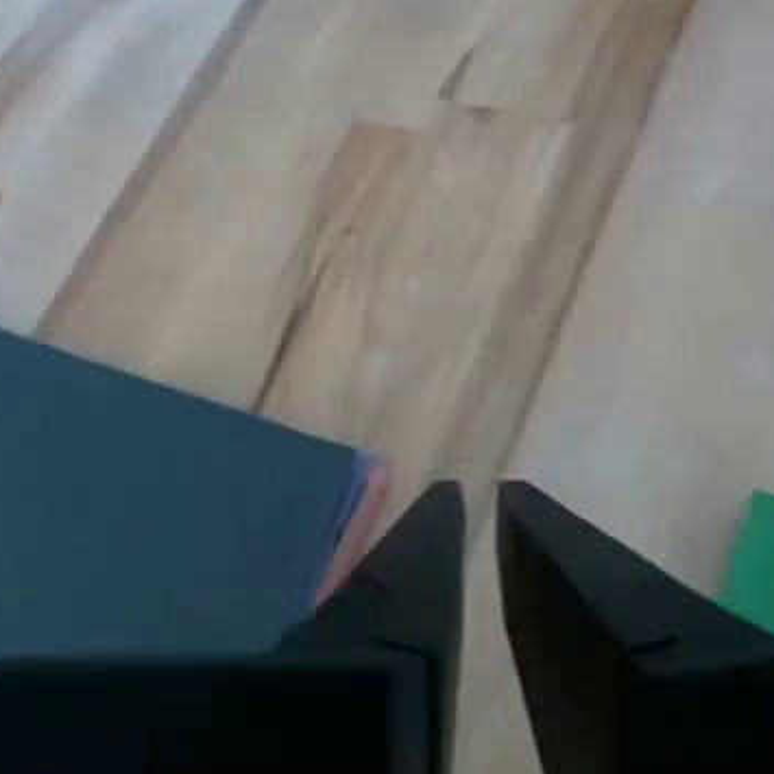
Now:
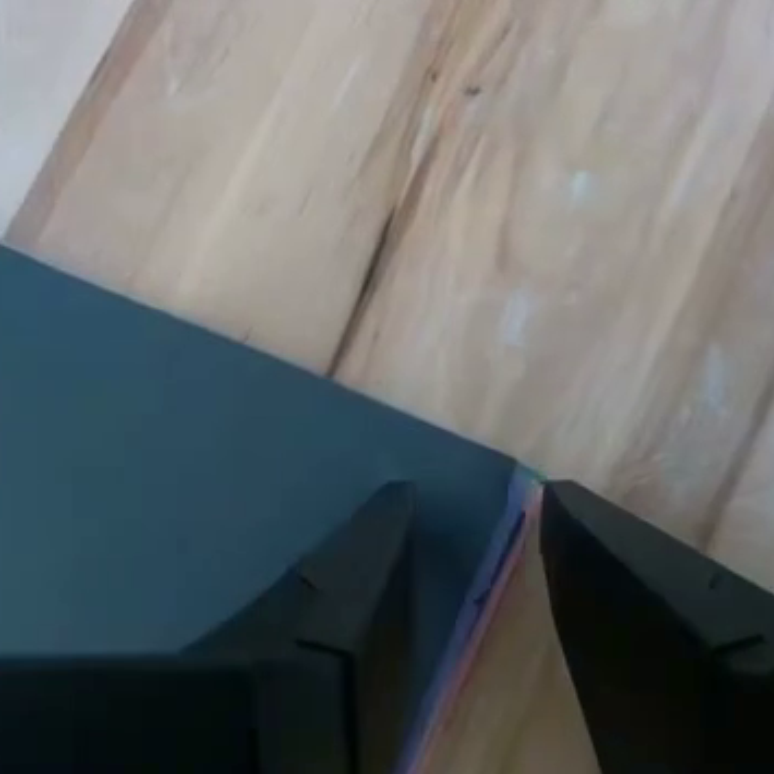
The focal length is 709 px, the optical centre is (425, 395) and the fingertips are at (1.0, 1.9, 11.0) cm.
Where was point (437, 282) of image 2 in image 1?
[325, 349]
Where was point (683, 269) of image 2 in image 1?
[477, 332]
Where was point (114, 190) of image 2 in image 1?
[114, 298]
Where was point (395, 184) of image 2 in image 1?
[299, 289]
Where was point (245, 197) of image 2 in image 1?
[201, 299]
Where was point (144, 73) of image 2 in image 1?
[135, 223]
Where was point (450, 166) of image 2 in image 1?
[334, 278]
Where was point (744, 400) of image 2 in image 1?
[514, 408]
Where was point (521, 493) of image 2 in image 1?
[363, 471]
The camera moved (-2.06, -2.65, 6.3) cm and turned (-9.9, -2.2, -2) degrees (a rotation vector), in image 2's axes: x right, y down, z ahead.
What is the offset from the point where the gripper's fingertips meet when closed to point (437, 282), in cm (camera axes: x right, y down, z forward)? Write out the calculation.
Same point in image 1: (325, 349)
Lens distortion: small
Corrected for the turn = (325, 349) rotated by (9.9, 2.2, 2) degrees = (354, 221)
Shift in x = 354 - 437 = -83 px
Pixels from centre = 354 - 425 = -71 px
Depth = (focal length · move right - pixels from centre · move ahead) / shift = (709 · (-2.06) - (-71) · 6.3) / (-83) = (-1460.54 - (-447.3)) / (-83) = -1013.24 / (-83) = 12.2 cm
Right of the camera = (x - centre x) · depth / focal length = (437 - 425) · 12.2 / 709 = 0.2 cm
Down from the camera = (y - centre y) · depth / focal length = (282 - 395) · 12.2 / 709 = -1.9 cm
Offset = (right, down, depth) - fingertips = (0.2, -1.9, 12.2) - (1.0, 1.9, 11.0) = (-0.8, -3.8, 1.2) cm
Is that point where the fingertips would close? no
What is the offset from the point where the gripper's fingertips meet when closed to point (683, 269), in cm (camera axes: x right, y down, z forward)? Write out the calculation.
Same point in image 1: (477, 332)
Lens distortion: small
Corrected for the turn = (477, 332) rotated by (9.9, 2.2, 2) degrees = (511, 207)
Shift in x = 511 - 683 = -172 px
Pixels from centre = 511 - 425 = 86 px
Depth = (focal length · move right - pixels from centre · move ahead) / shift = (709 · (-2.06) - 86 · 6.3) / (-172) = (-1460.54 - 541.8) / (-172) = -2002.34 / (-172) = 11.6 cm
Right of the camera = (x - centre x) · depth / focal length = (683 - 425) · 11.6 / 709 = 4.2 cm
Down from the camera = (y - centre y) · depth / focal length = (269 - 395) · 11.6 / 709 = -2.1 cm
Offset = (right, down, depth) - fingertips = (4.2, -2.1, 11.6) - (1.0, 1.9, 11.0) = (3.2, -4.0, 0.6) cm
Is that point where the fingertips would close? no
